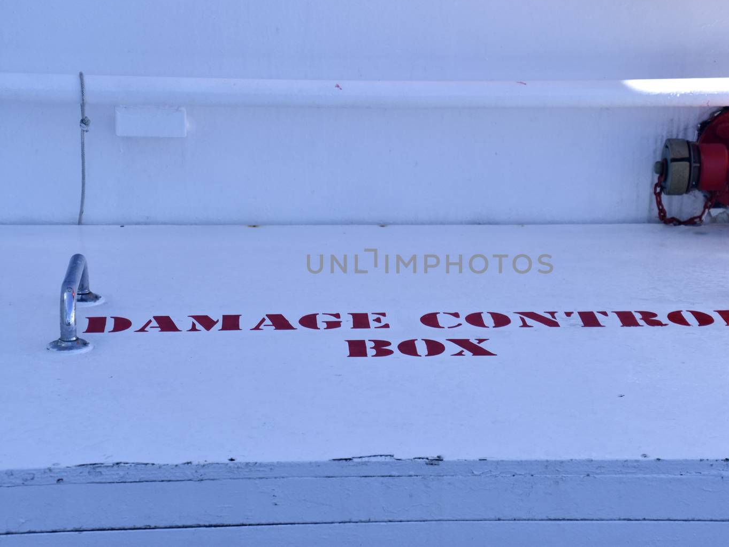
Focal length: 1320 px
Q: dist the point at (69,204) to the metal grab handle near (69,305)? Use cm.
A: approx. 58.0 cm
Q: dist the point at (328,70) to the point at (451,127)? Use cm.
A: approx. 22.0 cm
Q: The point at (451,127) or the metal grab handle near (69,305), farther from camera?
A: the point at (451,127)
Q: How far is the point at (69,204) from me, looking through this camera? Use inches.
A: approx. 85.0 in
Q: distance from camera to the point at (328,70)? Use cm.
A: approx. 213.2 cm
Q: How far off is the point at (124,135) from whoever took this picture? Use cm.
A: approx. 211.5 cm
